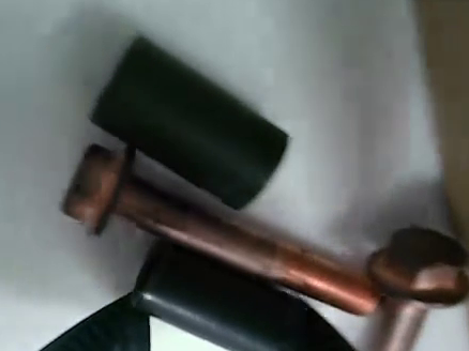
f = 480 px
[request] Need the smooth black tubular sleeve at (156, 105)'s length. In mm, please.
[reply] roughly 39 mm
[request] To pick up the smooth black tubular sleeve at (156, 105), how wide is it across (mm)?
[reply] roughly 20 mm
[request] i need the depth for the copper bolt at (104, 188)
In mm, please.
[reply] roughly 108 mm
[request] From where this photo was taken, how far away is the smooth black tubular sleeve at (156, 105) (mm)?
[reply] roughly 99 mm
